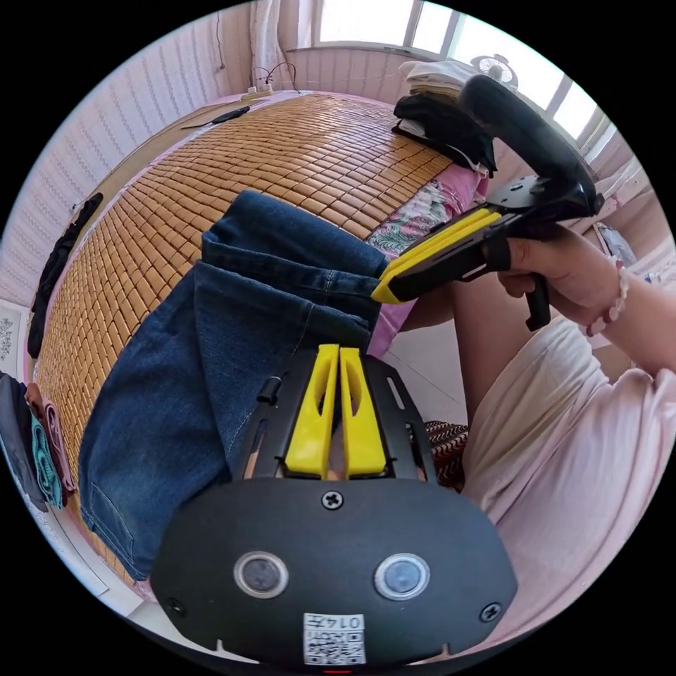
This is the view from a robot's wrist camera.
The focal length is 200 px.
> Estimate the camera's range to pixel (x=493, y=362). Report lengths in inches. Number only.
9.0
> Distance from camera to pixel (x=489, y=422): does it exceed 3.2 inches? Return a boolean.
True
> Tell me the distance between the camera and pixel (x=363, y=191). Report lengths in inches. Number only.
12.4
